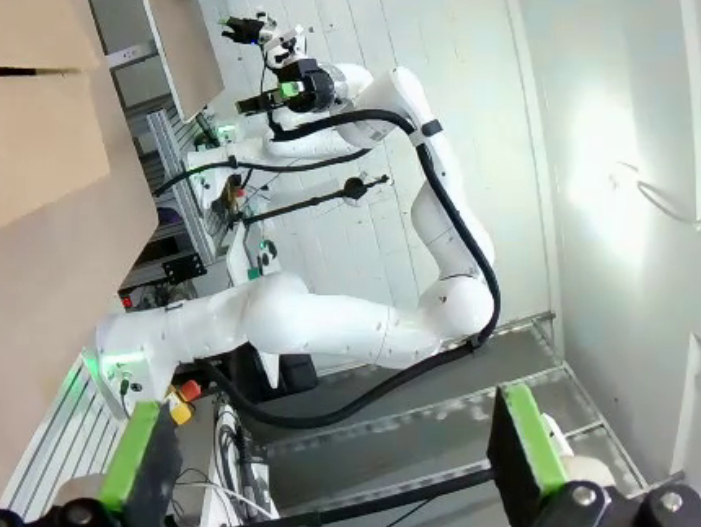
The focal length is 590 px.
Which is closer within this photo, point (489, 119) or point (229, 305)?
point (229, 305)

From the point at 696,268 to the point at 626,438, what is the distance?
1.499m

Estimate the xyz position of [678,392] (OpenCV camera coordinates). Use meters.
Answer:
(1.677, 0.657, 2.645)

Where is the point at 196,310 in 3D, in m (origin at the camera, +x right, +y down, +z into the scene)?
(-0.267, 0.083, 0.999)

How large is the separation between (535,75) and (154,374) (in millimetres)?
3088

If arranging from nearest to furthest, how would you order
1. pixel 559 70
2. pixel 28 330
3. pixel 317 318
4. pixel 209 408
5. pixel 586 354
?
pixel 28 330 → pixel 317 318 → pixel 209 408 → pixel 559 70 → pixel 586 354

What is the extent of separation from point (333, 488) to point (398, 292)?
1350 millimetres

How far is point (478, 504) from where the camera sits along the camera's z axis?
14.717 feet

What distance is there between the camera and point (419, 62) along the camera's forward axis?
3326 millimetres

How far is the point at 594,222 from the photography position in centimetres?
319.0

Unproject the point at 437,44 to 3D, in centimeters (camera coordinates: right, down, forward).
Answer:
(53.0, -128.0, 329.3)

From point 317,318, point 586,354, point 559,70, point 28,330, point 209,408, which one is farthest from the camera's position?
point 586,354

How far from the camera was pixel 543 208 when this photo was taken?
381.0 cm

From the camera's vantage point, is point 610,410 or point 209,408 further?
point 610,410

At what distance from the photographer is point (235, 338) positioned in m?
1.022

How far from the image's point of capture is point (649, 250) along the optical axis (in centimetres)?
266.3

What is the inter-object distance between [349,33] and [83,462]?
2.922m

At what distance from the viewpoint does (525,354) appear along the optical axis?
4107mm

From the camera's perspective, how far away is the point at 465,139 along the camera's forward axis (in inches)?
140.04

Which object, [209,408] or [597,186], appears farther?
[597,186]

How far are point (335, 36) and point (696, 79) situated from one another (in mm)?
2017

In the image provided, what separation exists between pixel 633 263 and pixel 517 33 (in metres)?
1.516

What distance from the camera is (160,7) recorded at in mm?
1882
